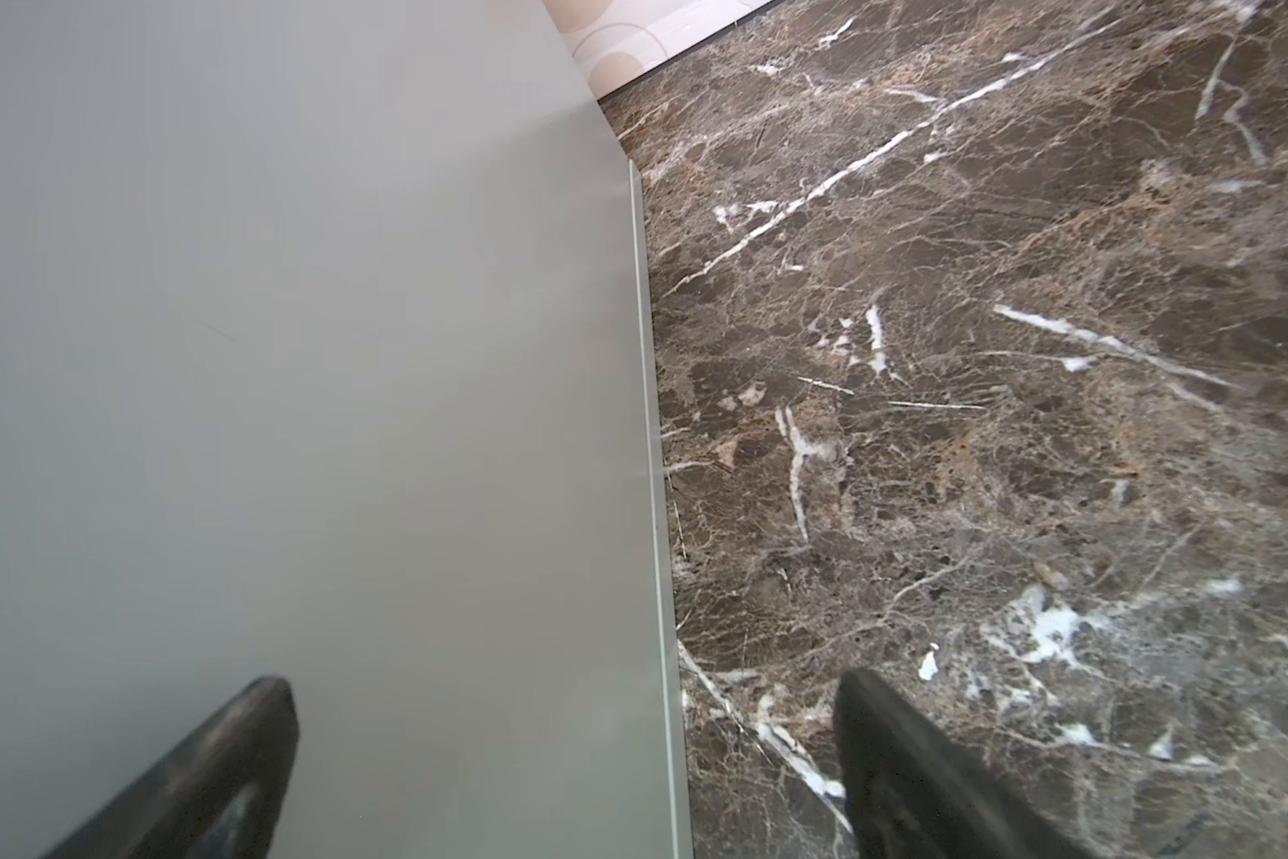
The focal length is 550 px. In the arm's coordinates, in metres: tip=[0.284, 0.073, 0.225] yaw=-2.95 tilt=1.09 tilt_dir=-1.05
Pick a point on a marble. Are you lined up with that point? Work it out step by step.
Marble: pixel (1000, 173)
Going straight down, the gripper lands at: (802, 721)
Error right in the picture ≈ 0.158 m
Error up in the picture ≈ 0.244 m
Picture right, in the arm's axes = (cos(yaw), sin(yaw)) = (cos(-2.95), sin(-2.95)) = (-0.982, -0.190)
Picture up, in the arm's axes = (-sin(yaw), cos(yaw)) = (0.190, -0.982)
Move = error right * picture right + error up * picture up = 0.158 * (-0.982, -0.190) + 0.244 * (0.190, -0.982) = (-0.109, -0.270) m
Target = tip + move = (0.284, 0.073) + (-0.109, -0.270) = (0.175, -0.197) m
Distance to move = sqrt((-0.109)^2 + (-0.270)^2) = 0.291 m
Lined up (within 0.02 m)? 0.291 >= 0.02, so no
